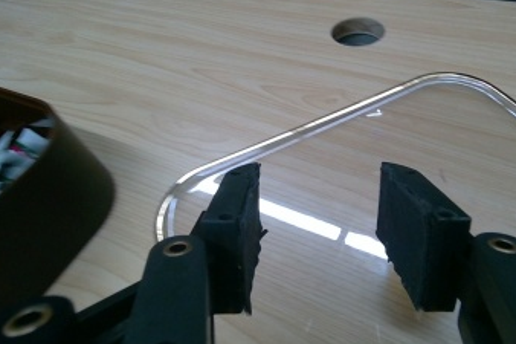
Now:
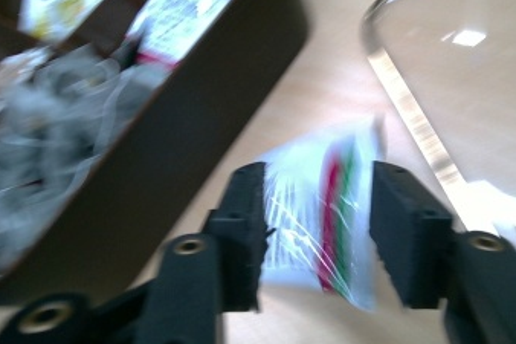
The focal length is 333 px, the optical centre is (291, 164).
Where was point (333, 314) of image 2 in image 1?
out of view
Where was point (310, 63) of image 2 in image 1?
[101, 250]
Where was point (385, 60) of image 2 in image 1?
hidden
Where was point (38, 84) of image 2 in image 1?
out of view
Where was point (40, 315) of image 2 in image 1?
on the gripper
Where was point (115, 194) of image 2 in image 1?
out of view
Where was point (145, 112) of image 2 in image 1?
out of view
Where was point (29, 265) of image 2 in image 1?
out of view
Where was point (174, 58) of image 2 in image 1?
out of view
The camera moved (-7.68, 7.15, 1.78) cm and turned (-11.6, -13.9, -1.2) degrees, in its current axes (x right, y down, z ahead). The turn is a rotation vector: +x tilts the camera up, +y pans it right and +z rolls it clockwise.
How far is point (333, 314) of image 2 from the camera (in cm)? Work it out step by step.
In image 1: out of view, so can't triangulate
Depth by eye: about 14.3 cm
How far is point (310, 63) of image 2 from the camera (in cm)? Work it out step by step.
In image 1: (101, 250)
Lens distortion: small
With the camera's turn undone = (101, 250) rotated by (11.6, 13.9, 1.2) degrees = (200, 173)
Parallax in x = 200 - 310 = -110 px
Pixels from centre = 200 - 291 = -91 px
Depth = (focal length * move right - pixels from centre * move ahead) / parallax = (333 * (-7.68) - (-91) * 1.78) / (-110) = (-2557.44 - (-161.98)) / (-110) = -2395.46 / (-110) = 21.8 cm
